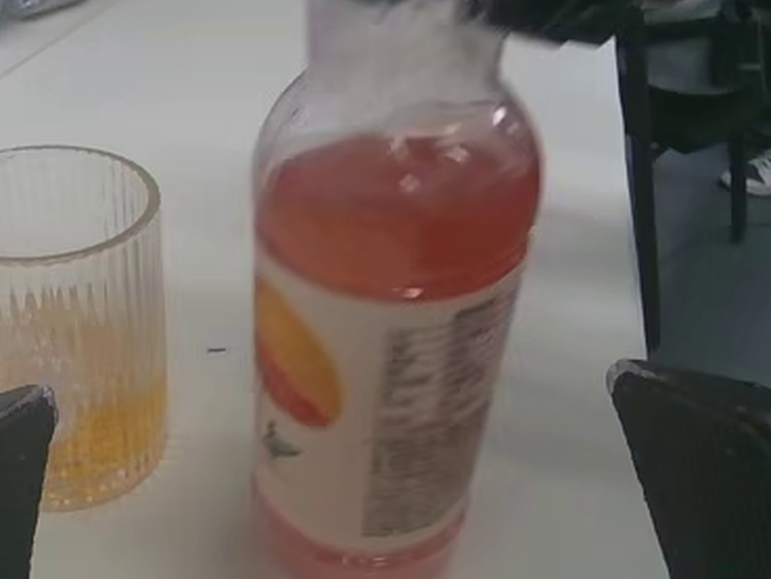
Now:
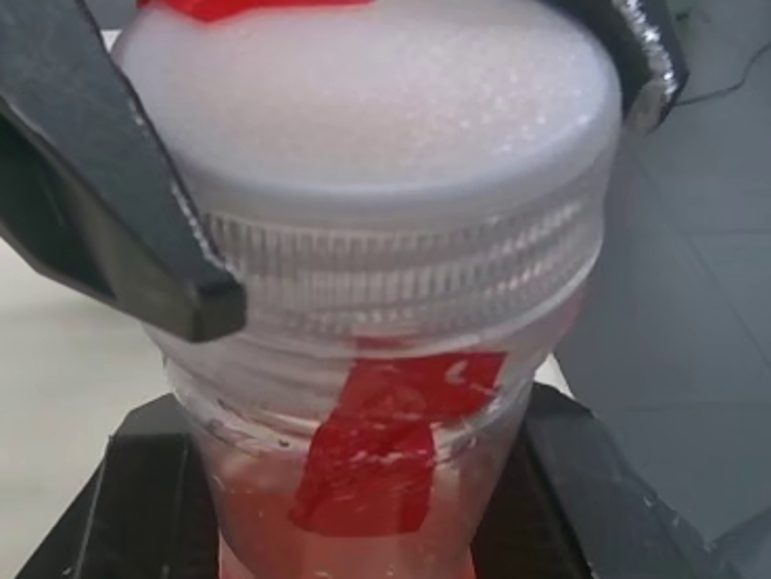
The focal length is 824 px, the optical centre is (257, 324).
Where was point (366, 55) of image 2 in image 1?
out of view
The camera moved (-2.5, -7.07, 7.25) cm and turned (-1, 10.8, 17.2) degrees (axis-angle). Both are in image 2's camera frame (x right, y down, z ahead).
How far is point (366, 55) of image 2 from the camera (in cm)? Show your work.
Same point in image 1: out of view, so can't triangulate
Depth ≈ 5.7 cm
